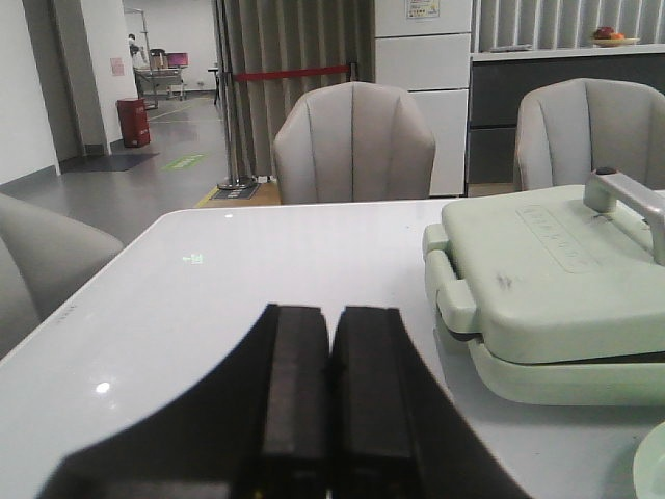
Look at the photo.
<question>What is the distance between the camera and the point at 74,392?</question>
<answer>Approx. 44.5 centimetres</answer>
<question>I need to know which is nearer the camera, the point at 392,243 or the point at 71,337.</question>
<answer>The point at 71,337</answer>
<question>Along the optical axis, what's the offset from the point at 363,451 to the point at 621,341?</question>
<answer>Approx. 26.4 centimetres</answer>
